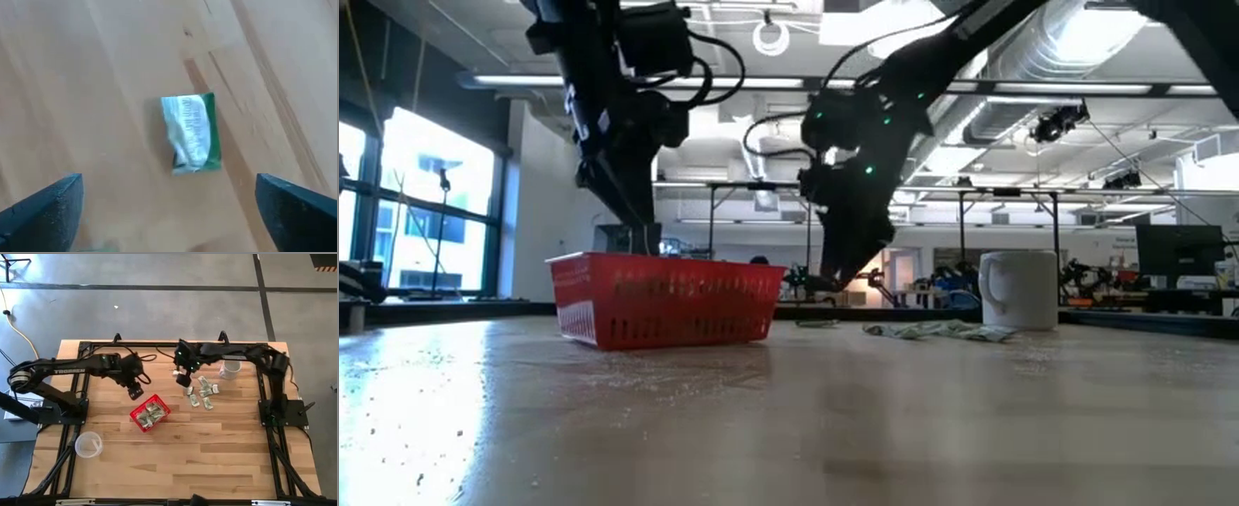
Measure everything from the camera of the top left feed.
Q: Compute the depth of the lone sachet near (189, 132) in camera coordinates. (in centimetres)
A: 16.4 centimetres
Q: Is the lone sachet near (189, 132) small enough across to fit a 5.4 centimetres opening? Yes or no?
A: yes
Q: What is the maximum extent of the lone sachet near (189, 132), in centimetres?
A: 4.9 centimetres
